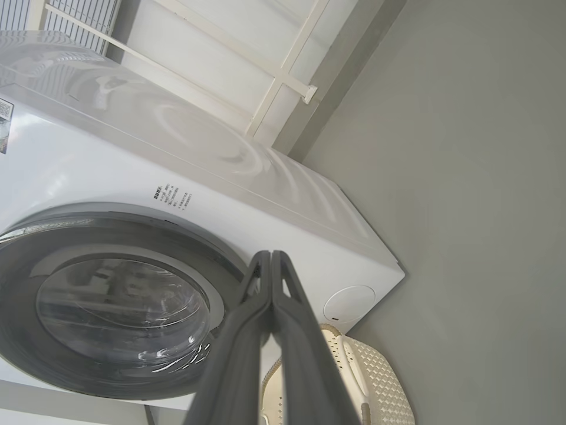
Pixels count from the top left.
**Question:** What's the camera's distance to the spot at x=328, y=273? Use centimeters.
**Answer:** 52.5 cm.

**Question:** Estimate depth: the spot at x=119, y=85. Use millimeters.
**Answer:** 561 mm.

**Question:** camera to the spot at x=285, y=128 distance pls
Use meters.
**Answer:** 1.343 m.

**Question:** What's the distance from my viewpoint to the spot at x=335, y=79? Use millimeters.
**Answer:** 1138 mm.

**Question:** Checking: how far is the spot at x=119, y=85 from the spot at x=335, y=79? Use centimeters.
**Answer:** 81.0 cm.

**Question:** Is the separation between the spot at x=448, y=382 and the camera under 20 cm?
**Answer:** No.

